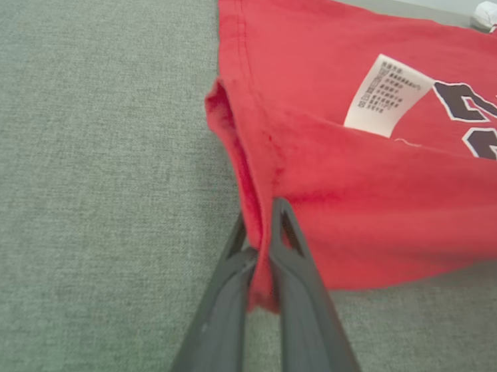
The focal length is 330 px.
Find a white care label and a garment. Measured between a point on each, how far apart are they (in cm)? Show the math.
White care label: at (394, 86), depth ≈ 14.2 cm
Garment: at (412, 207), depth ≈ 15.4 cm
Gap in the image plane ≈ 5.5 cm
Depth gap = 15.4 − 14.2 = 1.2 cm
Total distance = √(gap in the image plane² + depth gap²) = √(5.5² + 1.2²) = 5.6 cm
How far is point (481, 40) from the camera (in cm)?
29.1
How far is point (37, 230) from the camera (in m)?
0.12
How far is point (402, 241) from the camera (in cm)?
14.1
